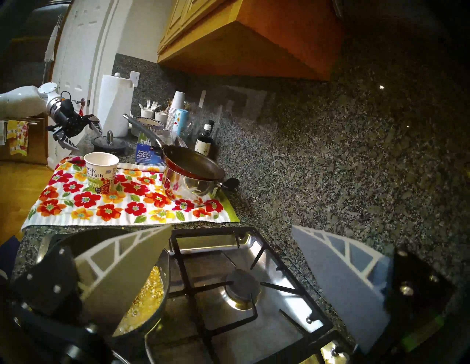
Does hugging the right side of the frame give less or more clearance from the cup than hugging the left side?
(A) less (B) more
B
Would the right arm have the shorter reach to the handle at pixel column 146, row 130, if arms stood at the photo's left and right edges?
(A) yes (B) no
B
